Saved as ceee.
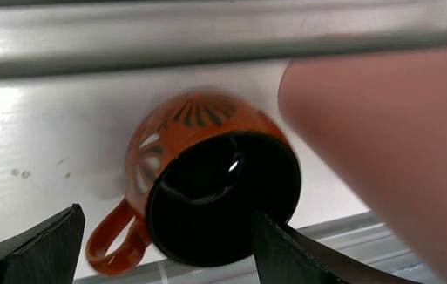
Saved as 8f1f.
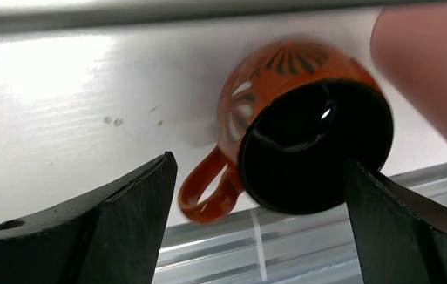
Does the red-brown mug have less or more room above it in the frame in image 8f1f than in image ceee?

Less.

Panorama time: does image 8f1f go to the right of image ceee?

No.

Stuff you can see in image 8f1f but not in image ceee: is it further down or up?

Down.

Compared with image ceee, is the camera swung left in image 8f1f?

Yes.

